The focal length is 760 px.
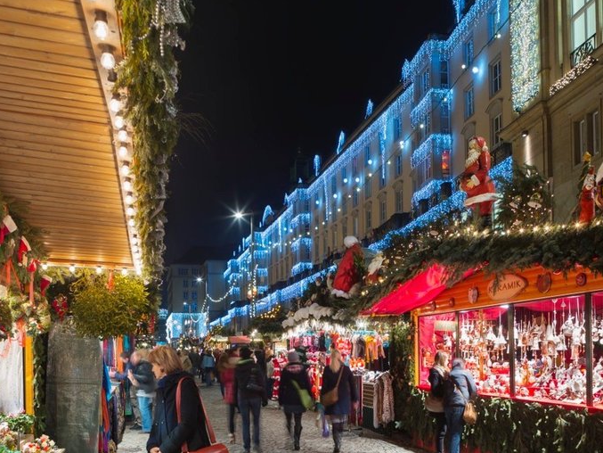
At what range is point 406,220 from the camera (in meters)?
38.8

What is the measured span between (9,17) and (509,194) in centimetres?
771

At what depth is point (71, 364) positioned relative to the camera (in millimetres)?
9204

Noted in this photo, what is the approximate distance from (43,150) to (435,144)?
97.4ft

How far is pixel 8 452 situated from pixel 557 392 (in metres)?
6.40

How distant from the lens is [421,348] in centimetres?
1361

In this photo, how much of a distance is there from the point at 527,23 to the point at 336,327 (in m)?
9.74

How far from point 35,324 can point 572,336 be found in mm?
6478

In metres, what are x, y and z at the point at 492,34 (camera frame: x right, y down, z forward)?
(7.18, -7.20, 28.41)

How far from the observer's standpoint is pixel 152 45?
3.66m

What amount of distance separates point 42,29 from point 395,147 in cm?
3959

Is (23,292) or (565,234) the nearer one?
(565,234)

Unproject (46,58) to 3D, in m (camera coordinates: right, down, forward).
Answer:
(-1.33, -0.88, 4.01)

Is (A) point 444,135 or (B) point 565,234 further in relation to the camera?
(A) point 444,135

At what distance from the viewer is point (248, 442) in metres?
12.6

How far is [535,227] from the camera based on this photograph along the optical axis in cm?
830

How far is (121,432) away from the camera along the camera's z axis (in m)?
14.8

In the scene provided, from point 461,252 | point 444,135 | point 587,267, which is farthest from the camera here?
point 444,135

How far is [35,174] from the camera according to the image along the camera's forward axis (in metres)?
6.75

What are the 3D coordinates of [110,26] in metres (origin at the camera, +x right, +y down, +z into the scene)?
(-0.87, -0.92, 3.52)

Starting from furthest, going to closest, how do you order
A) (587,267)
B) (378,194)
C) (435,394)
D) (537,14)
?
1. (378,194)
2. (537,14)
3. (435,394)
4. (587,267)

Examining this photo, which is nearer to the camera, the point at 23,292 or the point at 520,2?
the point at 23,292

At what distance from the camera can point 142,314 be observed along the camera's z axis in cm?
1003
